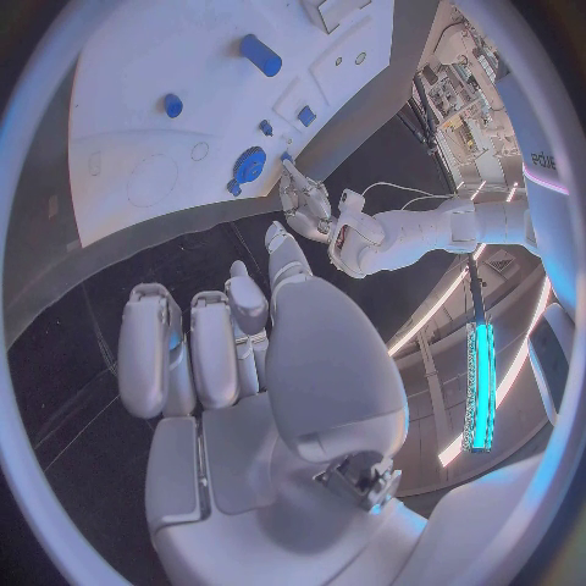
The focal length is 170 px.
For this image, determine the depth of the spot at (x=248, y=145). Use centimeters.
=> Looks like 20.9 cm.
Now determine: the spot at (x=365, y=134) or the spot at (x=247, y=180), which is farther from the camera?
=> My answer is the spot at (x=365, y=134).
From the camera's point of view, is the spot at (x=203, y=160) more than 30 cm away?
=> no
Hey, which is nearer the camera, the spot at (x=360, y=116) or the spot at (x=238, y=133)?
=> The spot at (x=238, y=133) is in front.
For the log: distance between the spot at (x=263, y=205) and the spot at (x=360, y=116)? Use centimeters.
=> The distance is about 35.4 cm.
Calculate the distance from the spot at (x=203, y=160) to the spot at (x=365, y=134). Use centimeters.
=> Looks like 60.6 cm.
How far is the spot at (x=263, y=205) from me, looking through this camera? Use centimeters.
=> Roughly 46.5 cm.
